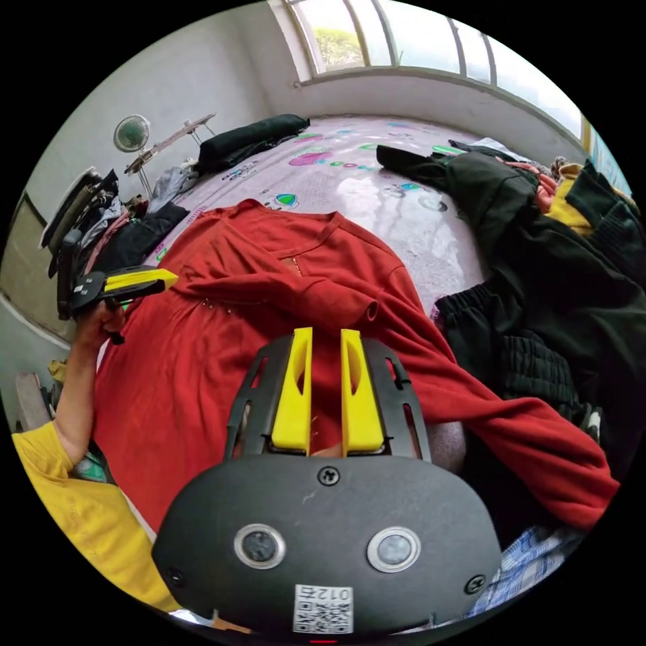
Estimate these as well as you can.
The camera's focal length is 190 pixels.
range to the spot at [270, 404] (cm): 7.1
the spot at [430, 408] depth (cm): 13.1
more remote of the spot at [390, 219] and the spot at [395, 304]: spot at [390, 219]
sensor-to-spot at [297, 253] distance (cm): 27.9
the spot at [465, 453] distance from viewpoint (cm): 13.9
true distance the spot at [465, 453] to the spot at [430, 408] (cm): 9.3
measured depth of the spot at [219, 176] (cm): 64.2
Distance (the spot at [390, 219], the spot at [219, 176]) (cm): 89.2
